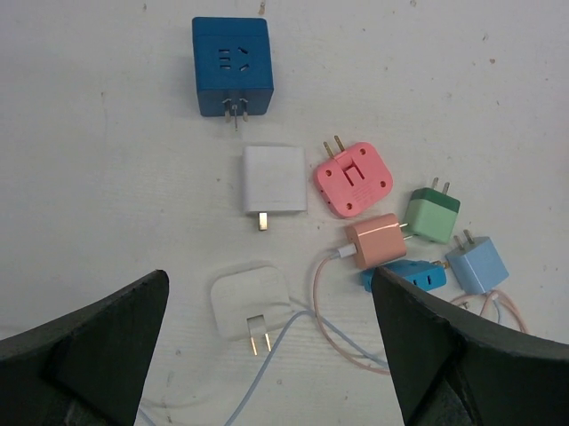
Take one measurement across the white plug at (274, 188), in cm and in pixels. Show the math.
Real span ≈ 5.2 cm
Edges: (244, 188), (306, 188)
Span in pixels = 306 − 244 = 62 px
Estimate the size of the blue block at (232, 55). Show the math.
Real span ≈ 7.4 cm
Edges: (230, 18), (236, 114)
Span in pixels = √((236 − 230)² + (114 − 18)²) = 96 px
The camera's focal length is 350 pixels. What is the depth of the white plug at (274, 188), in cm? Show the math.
Distance = focal length × real span / span in pixels = 350 × 5.2 / 62 = 29.4 cm
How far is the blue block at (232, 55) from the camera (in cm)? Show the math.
Distance = focal length × real span / span in pixels = 350 × 7.4 / 96 = 27.0 cm
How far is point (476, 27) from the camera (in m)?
0.38
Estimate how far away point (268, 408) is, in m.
0.31
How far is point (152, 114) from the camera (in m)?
0.31
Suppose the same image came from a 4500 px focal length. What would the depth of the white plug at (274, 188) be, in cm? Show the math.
Distance = focal length × real span / span in pixels = 4500 × 5.2 / 62 = 377.4 cm
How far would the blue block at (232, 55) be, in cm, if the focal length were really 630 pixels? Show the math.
Distance = focal length × real span / span in pixels = 630 × 7.4 / 96 = 48.6 cm
